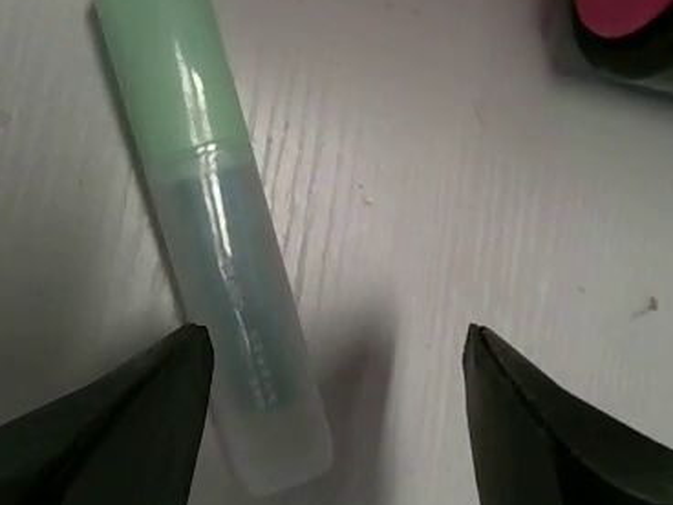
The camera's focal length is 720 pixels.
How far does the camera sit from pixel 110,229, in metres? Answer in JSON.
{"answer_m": 0.163}
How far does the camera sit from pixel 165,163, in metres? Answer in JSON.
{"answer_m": 0.156}
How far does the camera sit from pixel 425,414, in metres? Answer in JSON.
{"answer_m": 0.185}
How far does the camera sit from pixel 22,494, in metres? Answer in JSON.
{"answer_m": 0.070}
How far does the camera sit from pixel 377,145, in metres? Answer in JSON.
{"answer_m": 0.182}
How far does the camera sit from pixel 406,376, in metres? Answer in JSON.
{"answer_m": 0.184}
